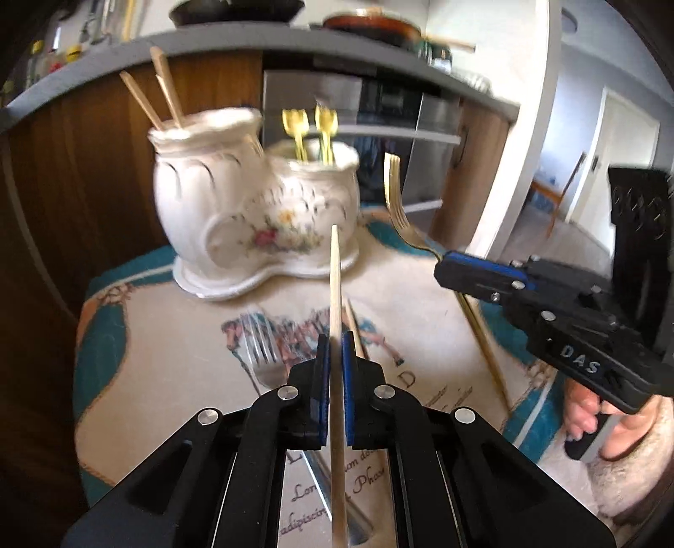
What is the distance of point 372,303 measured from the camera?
0.789ft

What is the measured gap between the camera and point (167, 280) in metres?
0.226

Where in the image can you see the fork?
(394, 198)

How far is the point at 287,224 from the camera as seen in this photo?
19.4cm

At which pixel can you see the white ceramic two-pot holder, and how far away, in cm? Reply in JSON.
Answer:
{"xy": [253, 219], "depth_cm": 17.7}

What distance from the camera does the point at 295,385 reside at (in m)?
0.086

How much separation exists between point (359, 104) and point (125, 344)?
548mm

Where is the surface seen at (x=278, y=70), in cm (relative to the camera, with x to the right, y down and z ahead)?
(-9.7, -34.6, 32.1)

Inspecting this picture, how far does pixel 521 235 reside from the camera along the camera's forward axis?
166.8cm

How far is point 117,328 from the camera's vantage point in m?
0.172

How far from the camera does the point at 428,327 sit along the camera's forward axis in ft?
0.730

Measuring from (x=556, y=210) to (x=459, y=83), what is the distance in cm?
228.6

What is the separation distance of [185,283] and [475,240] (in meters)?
1.297

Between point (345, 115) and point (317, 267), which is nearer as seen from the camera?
point (317, 267)

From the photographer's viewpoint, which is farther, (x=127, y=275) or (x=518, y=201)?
(x=518, y=201)

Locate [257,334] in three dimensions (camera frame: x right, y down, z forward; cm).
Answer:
(-6.4, 4.5, 20.0)

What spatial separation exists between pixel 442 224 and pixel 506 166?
0.453m

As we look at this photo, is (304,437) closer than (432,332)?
Yes

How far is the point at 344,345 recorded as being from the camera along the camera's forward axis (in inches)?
4.39

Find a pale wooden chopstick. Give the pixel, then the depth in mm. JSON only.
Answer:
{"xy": [335, 287], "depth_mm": 155}
